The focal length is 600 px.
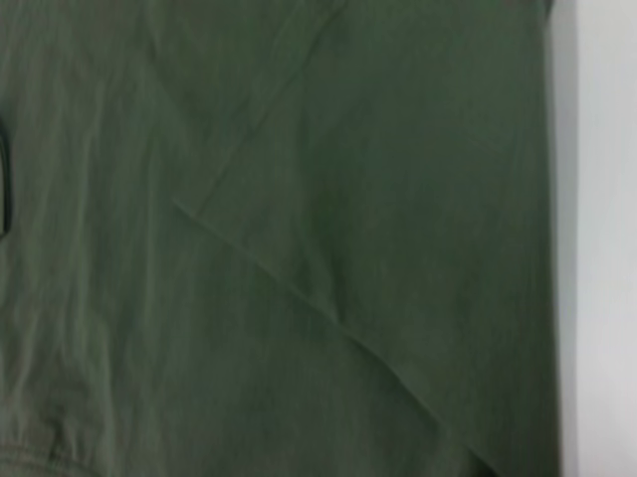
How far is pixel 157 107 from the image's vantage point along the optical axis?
0.331 m

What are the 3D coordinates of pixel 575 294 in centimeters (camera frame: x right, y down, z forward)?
(8.3, 1.8, 20.2)

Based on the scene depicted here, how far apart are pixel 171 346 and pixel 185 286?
28mm

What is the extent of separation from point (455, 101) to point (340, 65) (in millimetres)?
61

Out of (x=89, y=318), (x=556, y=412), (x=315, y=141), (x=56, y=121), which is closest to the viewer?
(x=556, y=412)

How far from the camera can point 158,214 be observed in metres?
0.309

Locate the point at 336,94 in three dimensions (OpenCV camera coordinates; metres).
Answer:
(0.005, -0.065, 0.270)

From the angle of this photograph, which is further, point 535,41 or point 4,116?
point 4,116

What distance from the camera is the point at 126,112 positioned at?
34.3 cm

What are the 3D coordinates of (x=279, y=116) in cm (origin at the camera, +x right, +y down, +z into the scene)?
(-2.1, -5.8, 28.4)

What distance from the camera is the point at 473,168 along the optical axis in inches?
9.01

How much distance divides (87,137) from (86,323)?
0.111m

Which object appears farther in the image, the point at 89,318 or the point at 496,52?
the point at 89,318

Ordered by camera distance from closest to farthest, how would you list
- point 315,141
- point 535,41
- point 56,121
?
point 535,41, point 315,141, point 56,121

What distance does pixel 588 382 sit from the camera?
194 millimetres

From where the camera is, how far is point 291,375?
9.77 inches

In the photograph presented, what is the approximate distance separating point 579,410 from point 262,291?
13.4 cm

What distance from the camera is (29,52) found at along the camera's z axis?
0.408 metres

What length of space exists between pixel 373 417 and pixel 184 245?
0.418 feet

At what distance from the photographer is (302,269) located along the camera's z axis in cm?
25.6

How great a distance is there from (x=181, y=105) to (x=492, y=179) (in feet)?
0.577

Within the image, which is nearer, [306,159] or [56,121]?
[306,159]

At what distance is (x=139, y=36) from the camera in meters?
0.355
